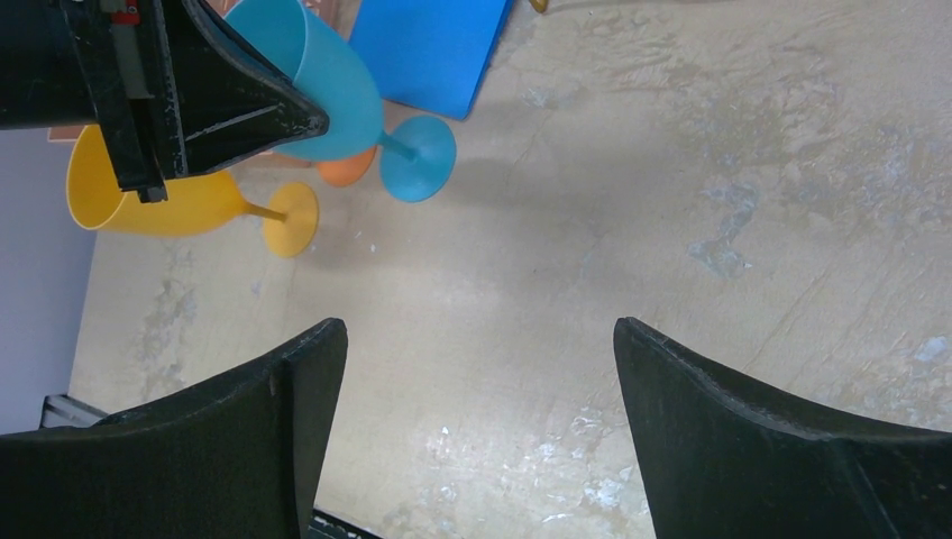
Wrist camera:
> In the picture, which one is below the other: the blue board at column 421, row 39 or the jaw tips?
the jaw tips
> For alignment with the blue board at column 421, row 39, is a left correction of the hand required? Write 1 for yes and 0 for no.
1
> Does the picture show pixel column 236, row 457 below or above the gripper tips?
below
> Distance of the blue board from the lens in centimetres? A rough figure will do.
42 cm
